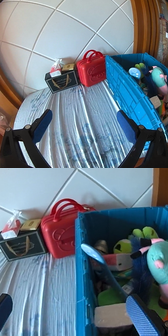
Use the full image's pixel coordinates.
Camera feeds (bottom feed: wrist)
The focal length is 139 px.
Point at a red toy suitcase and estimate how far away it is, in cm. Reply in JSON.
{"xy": [59, 238], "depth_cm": 68.1}
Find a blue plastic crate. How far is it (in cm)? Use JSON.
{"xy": [83, 285], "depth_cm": 28.8}
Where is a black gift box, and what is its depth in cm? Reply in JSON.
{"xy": [20, 245], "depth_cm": 78.4}
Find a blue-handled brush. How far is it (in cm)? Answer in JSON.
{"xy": [99, 258], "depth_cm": 32.1}
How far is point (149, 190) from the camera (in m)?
0.706
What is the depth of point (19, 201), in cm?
73.2
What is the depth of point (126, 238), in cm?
58.4
